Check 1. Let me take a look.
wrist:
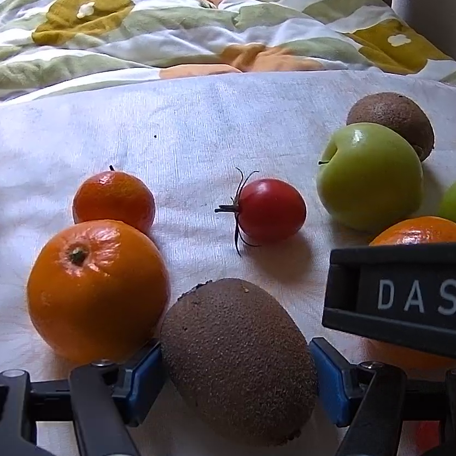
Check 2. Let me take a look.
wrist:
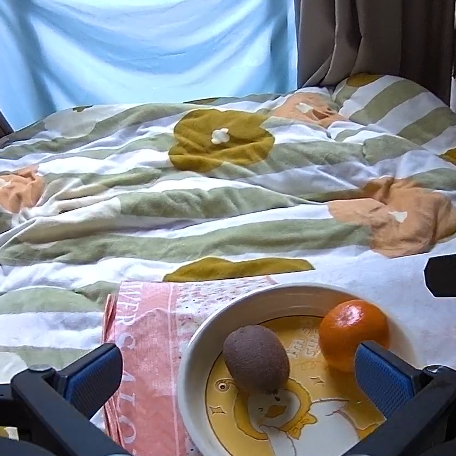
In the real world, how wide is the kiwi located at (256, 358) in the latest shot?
1.9 inches
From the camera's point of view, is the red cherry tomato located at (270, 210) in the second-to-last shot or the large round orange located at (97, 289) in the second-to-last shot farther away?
The red cherry tomato
